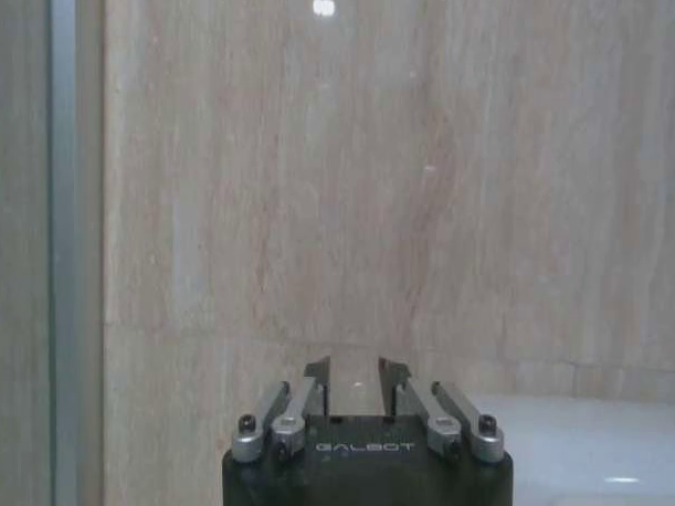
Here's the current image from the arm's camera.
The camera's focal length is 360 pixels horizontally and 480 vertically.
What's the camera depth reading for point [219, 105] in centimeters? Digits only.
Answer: 40.3
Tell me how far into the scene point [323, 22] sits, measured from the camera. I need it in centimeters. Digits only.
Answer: 39.6
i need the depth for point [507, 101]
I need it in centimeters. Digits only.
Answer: 39.3
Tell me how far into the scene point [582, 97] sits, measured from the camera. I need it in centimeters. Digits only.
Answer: 39.3
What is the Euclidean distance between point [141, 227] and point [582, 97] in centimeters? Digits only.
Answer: 50.7
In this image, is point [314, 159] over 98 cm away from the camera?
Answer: No.
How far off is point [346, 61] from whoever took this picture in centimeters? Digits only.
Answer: 39.5
